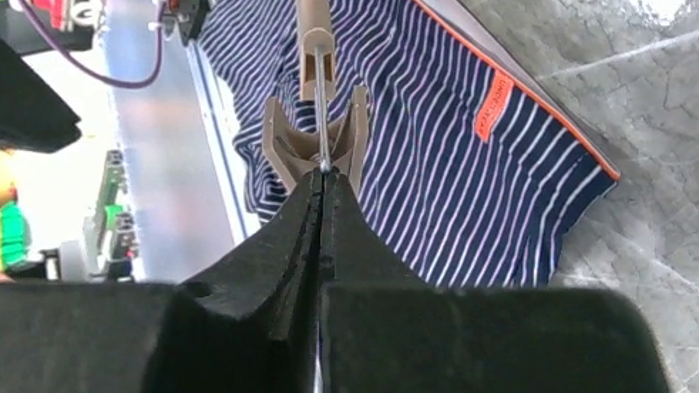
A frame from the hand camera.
**Question:** Is the gripper's aim off the striped underwear near [481, 173] by no more than 0.05 m?
**Answer:** No.

**Question:** How far to go forward till I'm level with the striped underwear near [481, 173]?
**Answer:** Roughly 0.055 m.

